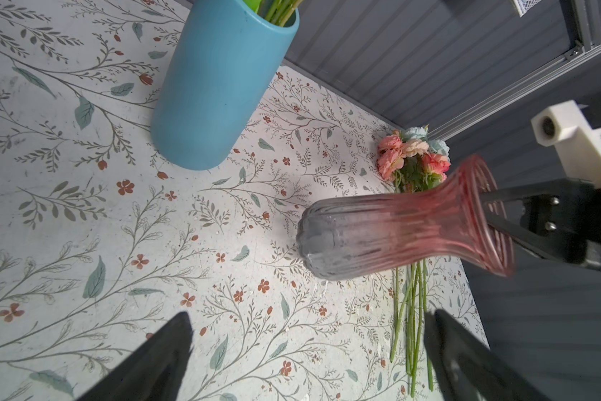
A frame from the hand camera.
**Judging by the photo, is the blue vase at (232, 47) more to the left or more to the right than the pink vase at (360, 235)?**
Left

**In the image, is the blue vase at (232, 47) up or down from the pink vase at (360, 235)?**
Up

